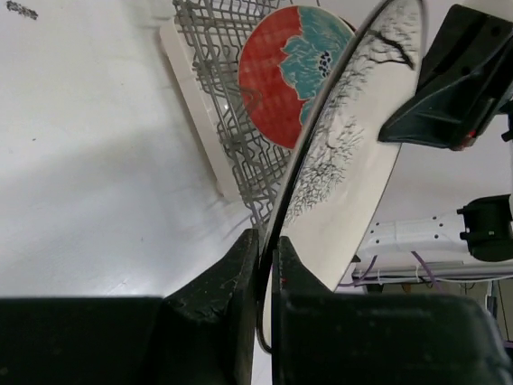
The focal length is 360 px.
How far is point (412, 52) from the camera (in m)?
0.24
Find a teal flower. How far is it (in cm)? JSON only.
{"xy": [313, 51], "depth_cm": 53.6}
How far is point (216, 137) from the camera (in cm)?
53.1
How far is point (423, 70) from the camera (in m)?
0.28
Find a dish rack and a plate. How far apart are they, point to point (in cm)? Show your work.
Dish rack: at (219, 12), depth ≈ 59.1 cm
Plate: at (293, 48), depth ≈ 54.5 cm
Difference across the image ≈ 14.7 cm
Depth difference = 59.1 - 54.5 = 4.6 cm
Straight-line distance = sqrt(difference across the image^2 + depth difference^2) = sqrt(14.7^2 + 4.6^2) = 15.4 cm
